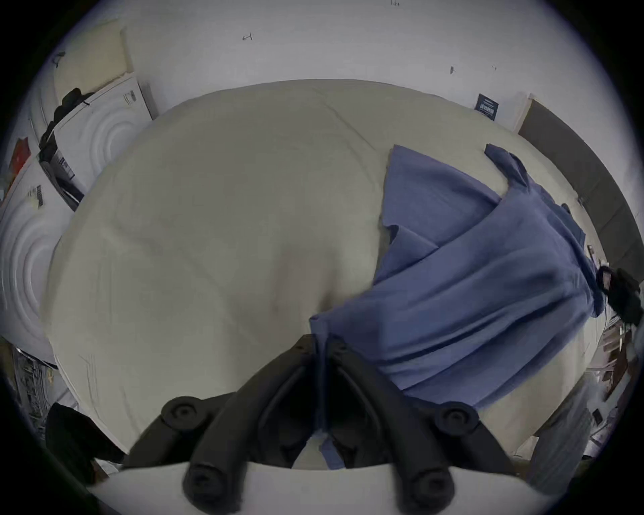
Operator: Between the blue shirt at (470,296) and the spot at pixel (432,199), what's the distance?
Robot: 10.8 centimeters
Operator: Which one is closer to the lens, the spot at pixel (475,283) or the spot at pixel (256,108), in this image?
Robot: The spot at pixel (475,283)
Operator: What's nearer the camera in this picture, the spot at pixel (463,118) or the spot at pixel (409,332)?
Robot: The spot at pixel (409,332)
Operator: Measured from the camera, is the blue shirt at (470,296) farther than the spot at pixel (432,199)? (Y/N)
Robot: N
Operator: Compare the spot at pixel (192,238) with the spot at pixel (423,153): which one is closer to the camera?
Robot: The spot at pixel (192,238)
